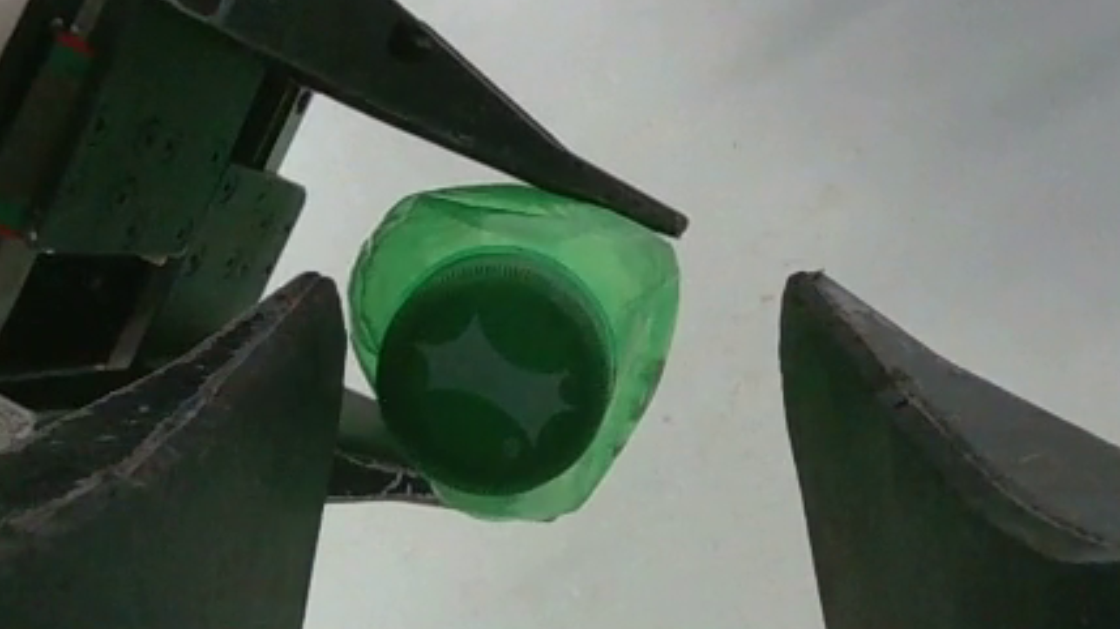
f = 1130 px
Q: How far back from the lens is the green cap? I need it in inches. Just the number.
A: 5.5
Q: What depth does the camera see the small green bottle at? I need it in inches. Just the number.
A: 5.6
Q: I need the width of the green cap. I need it in inches. Just the number.
A: 1.2
